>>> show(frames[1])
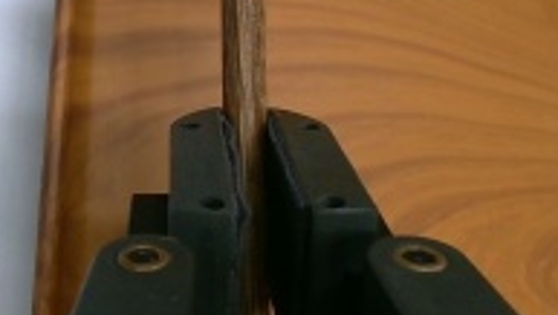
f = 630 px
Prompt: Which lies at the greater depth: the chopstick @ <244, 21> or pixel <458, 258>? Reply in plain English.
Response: Depth comparison of the chopstick @ <244, 21> and pixel <458, 258>: the farther is the chopstick @ <244, 21>.

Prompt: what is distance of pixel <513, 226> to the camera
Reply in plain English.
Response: Pixel <513, 226> sits 17 centimeters from the camera.

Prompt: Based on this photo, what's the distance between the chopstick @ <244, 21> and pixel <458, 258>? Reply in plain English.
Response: Taking depth into account, the chopstick @ <244, 21> and pixel <458, 258> are 5 centimeters apart.

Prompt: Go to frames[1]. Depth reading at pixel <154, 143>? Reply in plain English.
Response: In camera coordinates, pixel <154, 143> has a depth of 12 centimeters.

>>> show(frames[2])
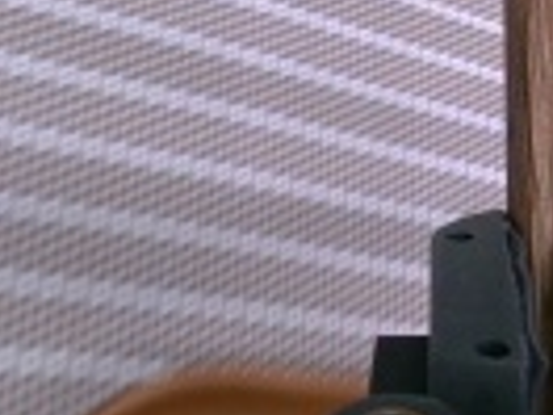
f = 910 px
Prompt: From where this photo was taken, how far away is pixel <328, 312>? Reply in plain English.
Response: The depth of pixel <328, 312> is 17 centimeters.

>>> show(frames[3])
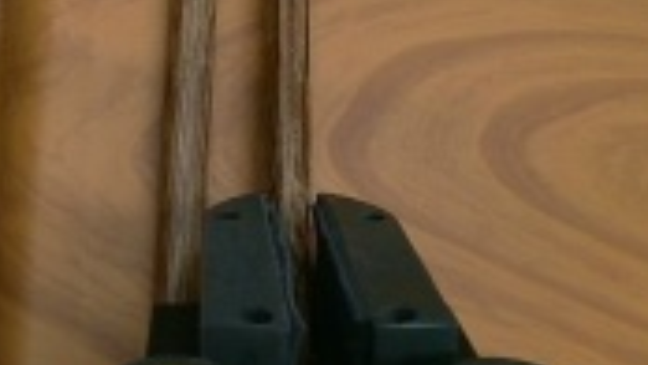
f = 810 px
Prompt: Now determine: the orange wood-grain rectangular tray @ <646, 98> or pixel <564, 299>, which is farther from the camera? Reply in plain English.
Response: Of the orange wood-grain rectangular tray @ <646, 98> and pixel <564, 299>, the more remote from the camera is the orange wood-grain rectangular tray @ <646, 98>.

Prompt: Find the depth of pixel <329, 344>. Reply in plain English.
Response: From the viewpoint of this photo, pixel <329, 344> is 9 centimeters away.

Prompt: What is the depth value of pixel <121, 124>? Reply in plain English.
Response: In camera coordinates, pixel <121, 124> has a depth of 11 centimeters.

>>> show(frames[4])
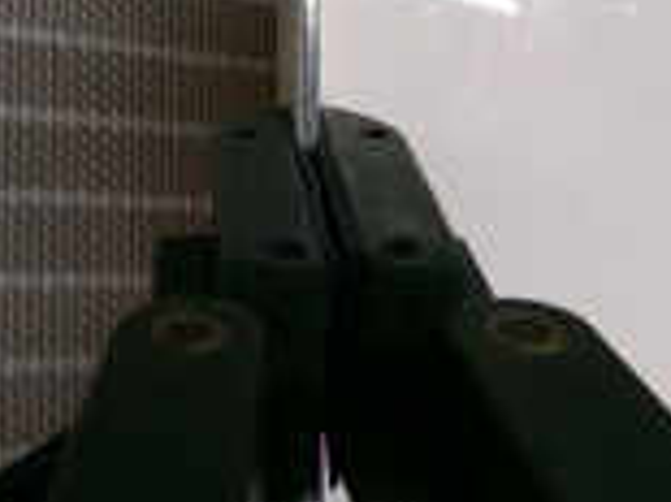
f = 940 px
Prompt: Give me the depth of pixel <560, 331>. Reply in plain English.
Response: Along the camera's viewing axis, pixel <560, 331> is 8 centimeters out.

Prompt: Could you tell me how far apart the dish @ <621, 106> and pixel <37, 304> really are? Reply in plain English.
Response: The estimated distance from pixel <37, 304> to the dish @ <621, 106> is 9 centimeters.

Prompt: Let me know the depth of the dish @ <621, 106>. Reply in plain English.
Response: Along the camera's viewing axis, the dish @ <621, 106> is 15 centimeters out.

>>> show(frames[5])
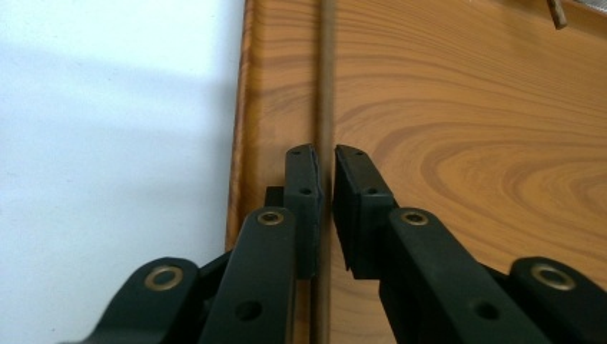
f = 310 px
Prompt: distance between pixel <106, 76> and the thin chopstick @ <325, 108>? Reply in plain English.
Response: Measured in 3D, the distance from pixel <106, 76> to the thin chopstick @ <325, 108> is 8 centimeters.

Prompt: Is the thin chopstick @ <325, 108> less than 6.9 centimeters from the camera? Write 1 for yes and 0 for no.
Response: 0

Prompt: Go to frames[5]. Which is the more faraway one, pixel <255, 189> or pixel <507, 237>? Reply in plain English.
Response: Ranking pixel <255, 189> and pixel <507, 237> by depth, the farther comes out as pixel <507, 237>.

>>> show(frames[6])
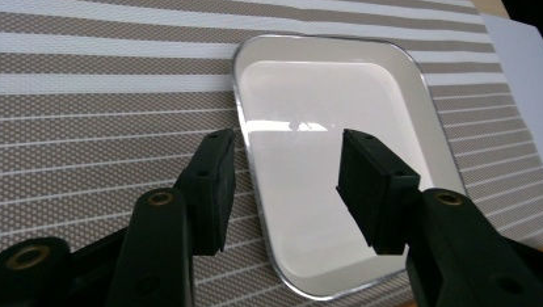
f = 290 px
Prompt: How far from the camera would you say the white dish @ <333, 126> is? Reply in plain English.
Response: Along the camera's viewing axis, the white dish @ <333, 126> is 19 centimeters out.

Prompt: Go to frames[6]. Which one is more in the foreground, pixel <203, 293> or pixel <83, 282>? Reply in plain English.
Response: Weighing pixel <203, 293> against pixel <83, 282> for camera distance, the nearer is pixel <83, 282>.

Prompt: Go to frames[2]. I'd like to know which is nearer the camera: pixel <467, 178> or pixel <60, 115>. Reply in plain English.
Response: Of pixel <467, 178> and pixel <60, 115>, the shallower in depth is pixel <60, 115>.

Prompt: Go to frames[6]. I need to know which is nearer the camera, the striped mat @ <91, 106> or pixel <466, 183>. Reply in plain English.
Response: Between pixel <466, 183> and the striped mat @ <91, 106>, the nearer to the camera turns out to be the striped mat @ <91, 106>.

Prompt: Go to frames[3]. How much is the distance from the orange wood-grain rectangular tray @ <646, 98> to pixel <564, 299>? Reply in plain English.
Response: Between the orange wood-grain rectangular tray @ <646, 98> and pixel <564, 299>, the distance is 4 centimeters.

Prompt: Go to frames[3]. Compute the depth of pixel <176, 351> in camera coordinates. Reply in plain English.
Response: The distance from the camera to pixel <176, 351> is 8 centimeters.

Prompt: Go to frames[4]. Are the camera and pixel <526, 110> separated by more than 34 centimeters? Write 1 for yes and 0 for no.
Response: 0

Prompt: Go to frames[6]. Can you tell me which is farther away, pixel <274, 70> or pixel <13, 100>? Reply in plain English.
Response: From the camera's viewpoint, the farther of pixel <274, 70> and pixel <13, 100> is pixel <274, 70>.

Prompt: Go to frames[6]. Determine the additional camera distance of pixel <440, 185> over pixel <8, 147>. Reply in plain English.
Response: Taking pixel <8, 147> as the reference, pixel <440, 185> is farther away by 8 centimeters.

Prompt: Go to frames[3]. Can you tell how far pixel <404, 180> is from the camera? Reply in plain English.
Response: The camera sees pixel <404, 180> at a depth of 13 centimeters.

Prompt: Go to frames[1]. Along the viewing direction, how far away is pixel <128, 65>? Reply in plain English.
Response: Along the camera's viewing axis, pixel <128, 65> is 12 centimeters out.

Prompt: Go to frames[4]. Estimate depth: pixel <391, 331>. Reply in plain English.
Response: The depth at pixel <391, 331> is 8 centimeters.

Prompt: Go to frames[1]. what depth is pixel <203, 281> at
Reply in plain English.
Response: Pixel <203, 281> lies at roughly 8 centimeters from the camera.

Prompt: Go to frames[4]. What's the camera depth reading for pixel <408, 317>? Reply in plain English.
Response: Looking through the camera, pixel <408, 317> is about 8 centimeters away.

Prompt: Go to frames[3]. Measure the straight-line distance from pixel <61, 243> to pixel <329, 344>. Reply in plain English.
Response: Measured point to point, pixel <61, 243> and pixel <329, 344> are 4 centimeters apart.

